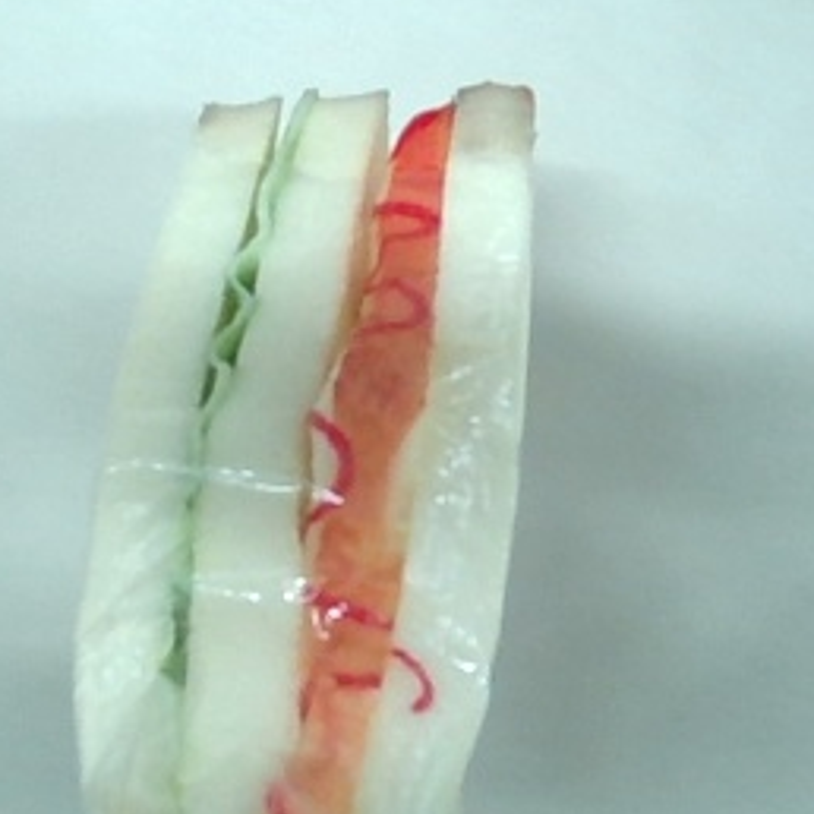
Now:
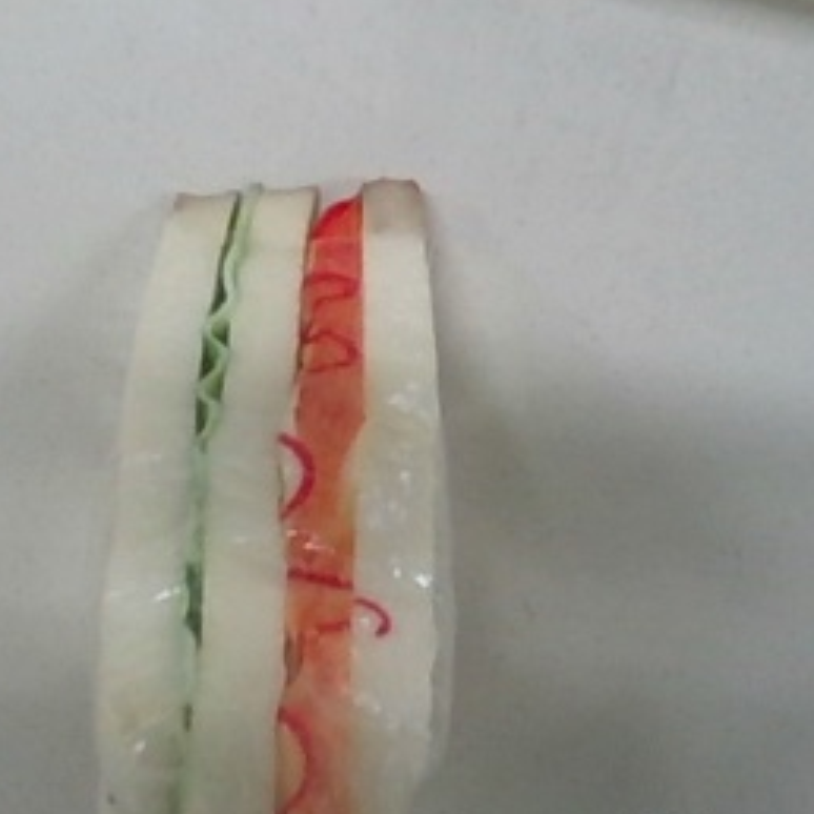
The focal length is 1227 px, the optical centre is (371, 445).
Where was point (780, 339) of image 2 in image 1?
out of view
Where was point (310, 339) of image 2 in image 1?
moved
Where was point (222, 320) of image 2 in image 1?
moved
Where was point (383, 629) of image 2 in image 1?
moved
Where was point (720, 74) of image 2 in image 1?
out of view
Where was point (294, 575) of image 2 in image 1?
moved
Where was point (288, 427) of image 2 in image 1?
moved
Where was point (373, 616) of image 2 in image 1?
moved
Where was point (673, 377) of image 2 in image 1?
out of view
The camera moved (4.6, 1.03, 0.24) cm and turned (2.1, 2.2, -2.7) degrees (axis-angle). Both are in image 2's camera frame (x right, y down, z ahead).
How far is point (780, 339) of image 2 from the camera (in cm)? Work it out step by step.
Match in image 1: out of view, so can't triangulate
Depth by eye ≈ 23.3 cm
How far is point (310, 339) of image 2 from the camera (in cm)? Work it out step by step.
Match in image 1: it moved, so can't triangulate
Depth by eye ≈ 19.0 cm
